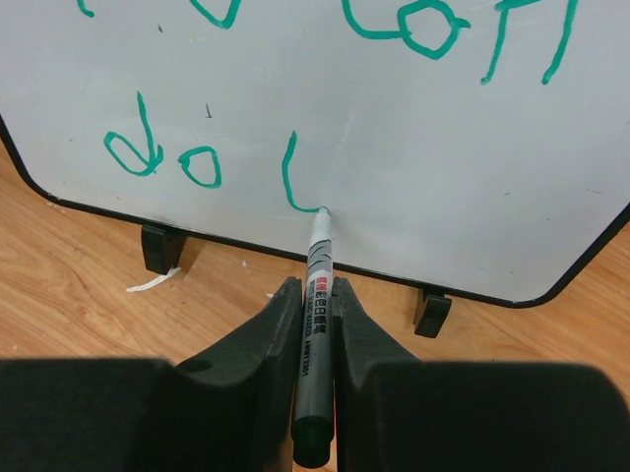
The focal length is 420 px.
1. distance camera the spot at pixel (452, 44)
14.2 cm
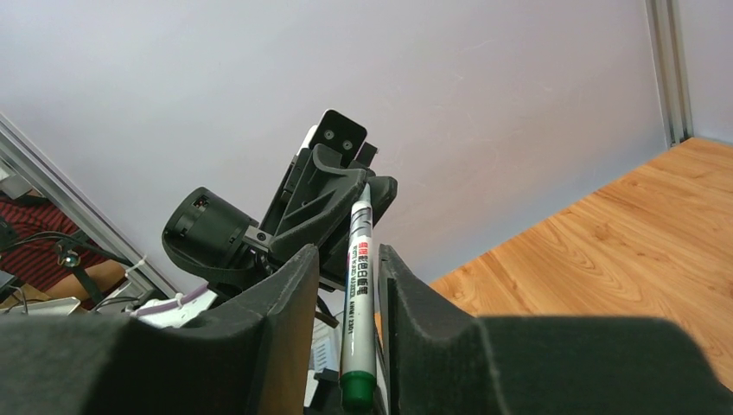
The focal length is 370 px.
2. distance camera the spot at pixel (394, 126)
65.5 cm
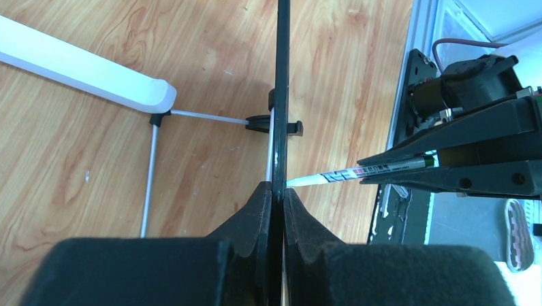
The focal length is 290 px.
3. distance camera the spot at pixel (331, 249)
3.3 cm
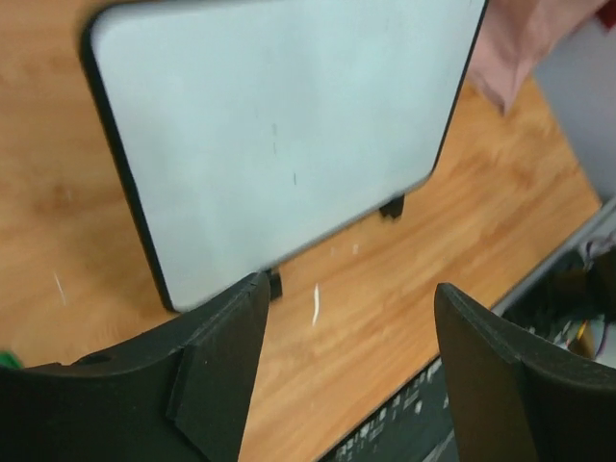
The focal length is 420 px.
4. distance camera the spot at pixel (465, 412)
9.9 cm
